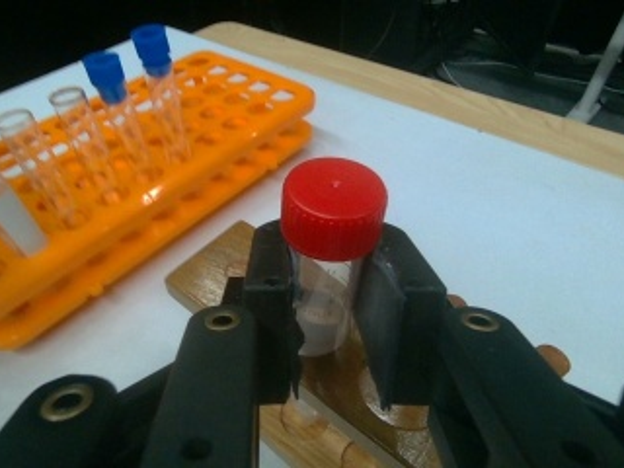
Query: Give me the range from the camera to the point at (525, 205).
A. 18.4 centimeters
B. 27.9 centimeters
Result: B
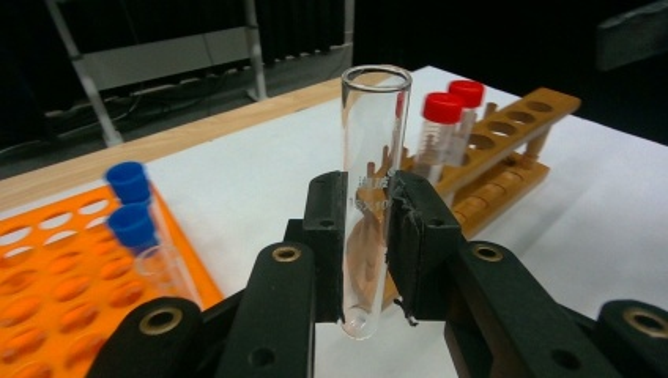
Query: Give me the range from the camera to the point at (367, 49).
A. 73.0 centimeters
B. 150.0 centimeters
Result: B
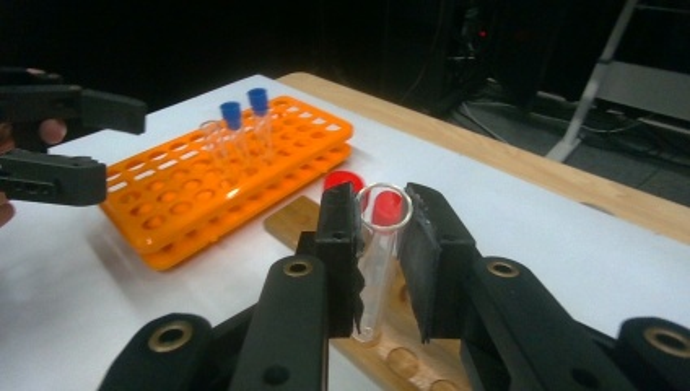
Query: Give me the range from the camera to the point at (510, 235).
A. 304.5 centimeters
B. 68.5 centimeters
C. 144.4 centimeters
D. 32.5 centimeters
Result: D
